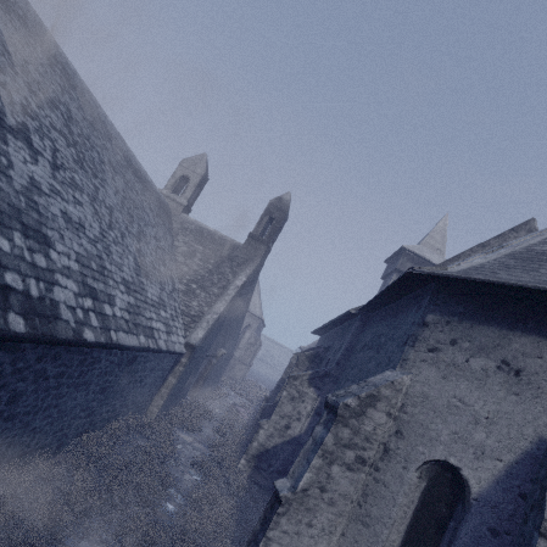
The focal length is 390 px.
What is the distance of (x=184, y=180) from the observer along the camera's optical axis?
2433cm

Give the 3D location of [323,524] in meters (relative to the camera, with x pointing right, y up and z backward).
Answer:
(0.91, -4.57, -6.98)

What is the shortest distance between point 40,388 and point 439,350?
24.2 ft

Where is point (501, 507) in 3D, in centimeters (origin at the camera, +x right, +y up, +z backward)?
(338, -348, -569)

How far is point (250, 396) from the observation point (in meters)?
37.7

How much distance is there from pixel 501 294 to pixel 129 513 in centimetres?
814

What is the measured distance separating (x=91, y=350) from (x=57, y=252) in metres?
2.10

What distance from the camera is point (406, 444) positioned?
23.5 ft

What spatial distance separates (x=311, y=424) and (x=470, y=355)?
25.2ft

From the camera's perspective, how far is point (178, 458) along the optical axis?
486 inches

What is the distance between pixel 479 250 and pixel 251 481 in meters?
11.9

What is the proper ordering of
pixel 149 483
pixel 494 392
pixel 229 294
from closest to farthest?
pixel 494 392
pixel 149 483
pixel 229 294

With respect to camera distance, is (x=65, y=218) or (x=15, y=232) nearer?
(x=15, y=232)

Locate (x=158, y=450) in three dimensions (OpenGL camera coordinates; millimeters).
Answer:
(-3328, -5146, -11246)

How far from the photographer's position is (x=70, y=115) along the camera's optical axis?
1078 cm

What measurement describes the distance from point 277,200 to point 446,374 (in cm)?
1680

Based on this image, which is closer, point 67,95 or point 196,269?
point 67,95

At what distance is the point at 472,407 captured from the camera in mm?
6683

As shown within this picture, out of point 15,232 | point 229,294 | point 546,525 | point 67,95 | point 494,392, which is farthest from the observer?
point 229,294

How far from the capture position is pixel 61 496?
7.03 metres

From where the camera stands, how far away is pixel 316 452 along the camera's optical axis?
7077 mm

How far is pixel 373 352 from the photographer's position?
10847 millimetres

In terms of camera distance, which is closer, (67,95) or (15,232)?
(15,232)
